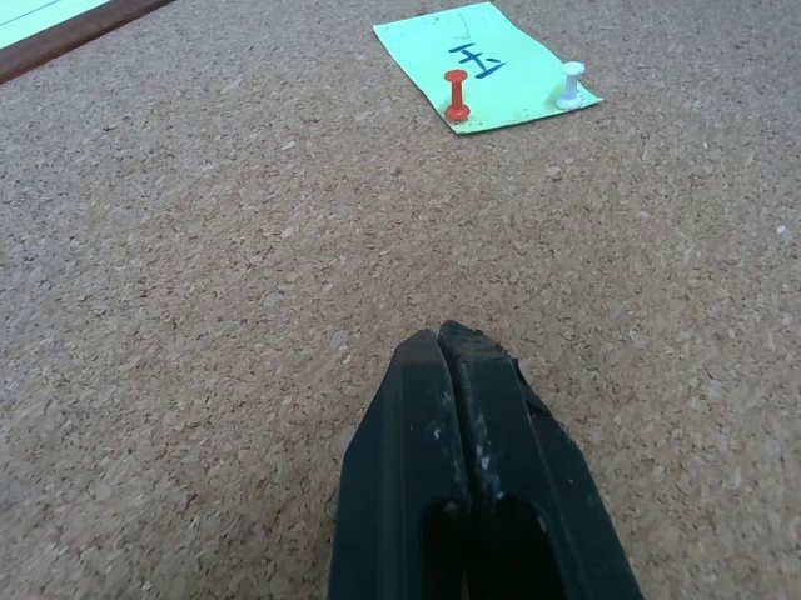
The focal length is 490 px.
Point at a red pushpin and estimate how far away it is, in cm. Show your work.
Pixel: (458, 95)
Edges: (457, 70), (457, 121)
Apparent size = 121 − 70 = 51 px
Actual size ≈ 1.5 cm
Distance from the camera = focal length × actual size / apparent size = 490 × 1.5 / 51 = 14.4 cm
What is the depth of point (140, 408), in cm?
9.8
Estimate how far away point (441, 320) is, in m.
0.109
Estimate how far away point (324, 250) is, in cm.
12.1
